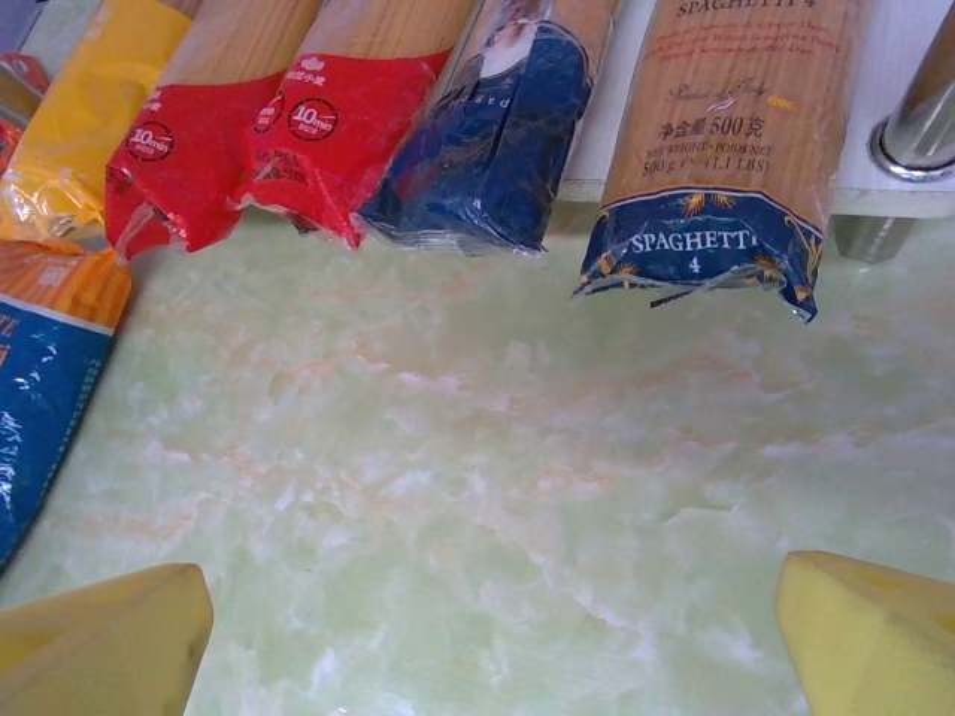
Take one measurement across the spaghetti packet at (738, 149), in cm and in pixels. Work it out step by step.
Real size ≈ 7.2 cm
Opposite edges: (623, 129), (836, 167)
Size in pixels = sqrt((836 - 623)^2 + (167 - 129)^2) = 216 px
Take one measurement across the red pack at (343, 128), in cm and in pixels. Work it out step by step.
Real size ≈ 5.6 cm
Opposite edges: (275, 96), (394, 152)
Size in pixels = sqrt((394 - 275)^2 + (152 - 96)^2) = 132 px
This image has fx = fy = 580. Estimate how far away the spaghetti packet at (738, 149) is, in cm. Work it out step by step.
Distance from the camera = focal length * real size / size in pixels = 580 * 7.2 / 216 = 19.3 cm
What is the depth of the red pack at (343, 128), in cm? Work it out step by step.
Distance from the camera = focal length * real size / size in pixels = 580 * 5.6 / 132 = 24.6 cm
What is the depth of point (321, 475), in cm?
30.6
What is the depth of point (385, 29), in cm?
25.9
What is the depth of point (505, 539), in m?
0.264
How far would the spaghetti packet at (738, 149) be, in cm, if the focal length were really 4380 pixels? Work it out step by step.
Distance from the camera = focal length * real size / size in pixels = 4380 * 7.2 / 216 = 146.0 cm
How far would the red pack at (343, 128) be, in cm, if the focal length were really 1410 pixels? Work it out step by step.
Distance from the camera = focal length * real size / size in pixels = 1410 * 5.6 / 132 = 59.8 cm
